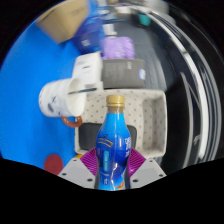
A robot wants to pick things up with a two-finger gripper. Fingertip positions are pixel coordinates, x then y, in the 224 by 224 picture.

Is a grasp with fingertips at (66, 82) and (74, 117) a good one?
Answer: No

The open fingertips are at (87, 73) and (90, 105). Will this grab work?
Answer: No

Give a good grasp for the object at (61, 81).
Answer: [[65, 78], [66, 117]]

